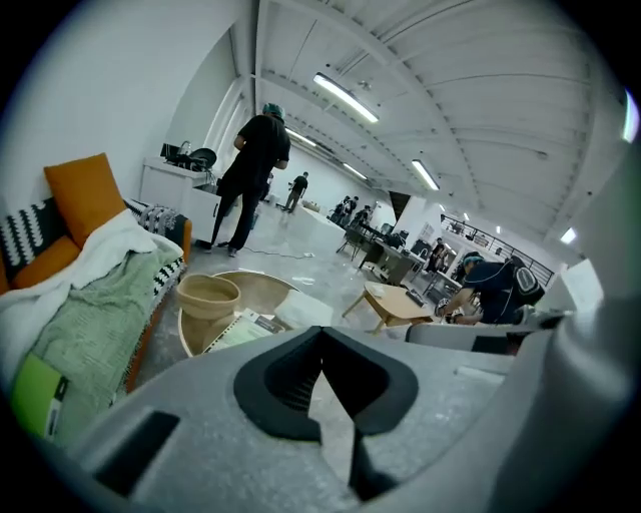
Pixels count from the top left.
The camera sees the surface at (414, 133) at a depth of 216 cm.
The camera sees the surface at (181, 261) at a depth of 69 cm.
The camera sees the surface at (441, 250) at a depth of 416 cm.
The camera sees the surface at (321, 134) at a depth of 408 cm.
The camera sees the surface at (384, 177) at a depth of 503 cm.
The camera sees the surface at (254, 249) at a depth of 196 cm.
